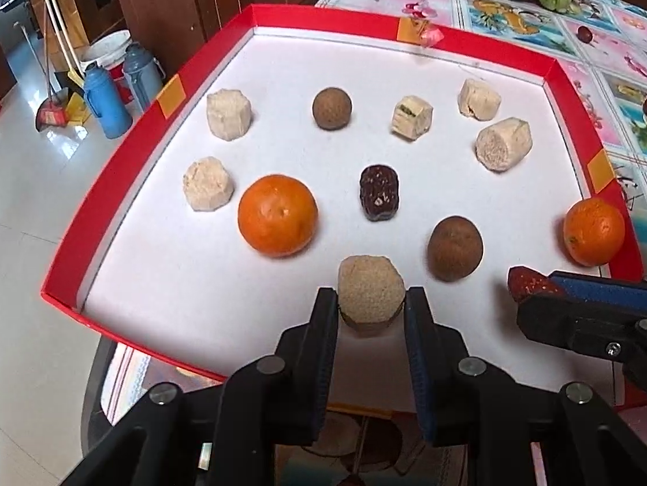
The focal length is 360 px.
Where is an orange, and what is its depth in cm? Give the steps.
Location: (277, 213)
Endpoints: (277, 174), (277, 256)
Size in pixels = 256 - 174 = 82 px
True size: about 3.2 cm
Distance from the camera = focal length * true size / size in pixels = 360 * 3.2 / 82 = 14.0 cm
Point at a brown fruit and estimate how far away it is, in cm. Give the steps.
Location: (457, 247)
Endpoints: (440, 222), (466, 275)
Size in pixels = sqrt((466 - 440)^2 + (275 - 222)^2) = 59 px
True size: about 2.4 cm
Distance from the camera = focal length * true size / size in pixels = 360 * 2.4 / 59 = 14.6 cm
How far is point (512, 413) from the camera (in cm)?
6.1
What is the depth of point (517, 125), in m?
0.181
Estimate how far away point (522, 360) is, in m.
0.129
